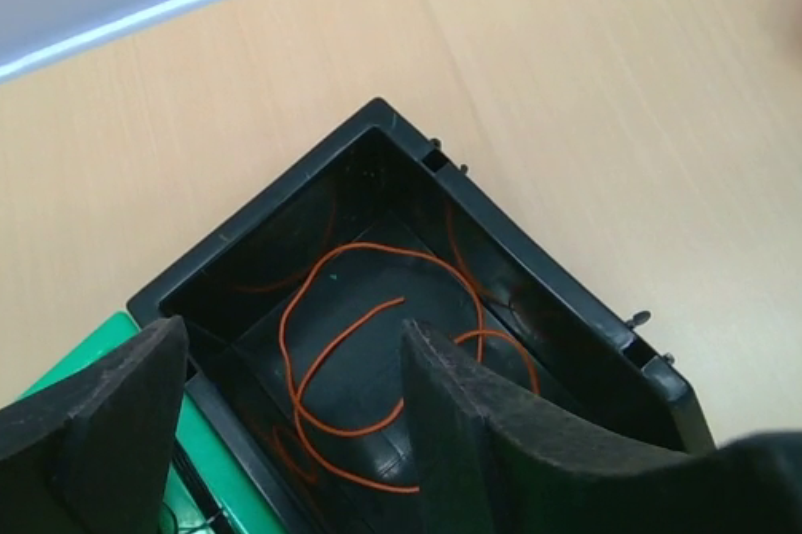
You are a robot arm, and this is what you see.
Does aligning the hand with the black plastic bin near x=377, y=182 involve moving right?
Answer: yes
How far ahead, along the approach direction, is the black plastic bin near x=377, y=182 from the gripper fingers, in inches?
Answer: 4.3
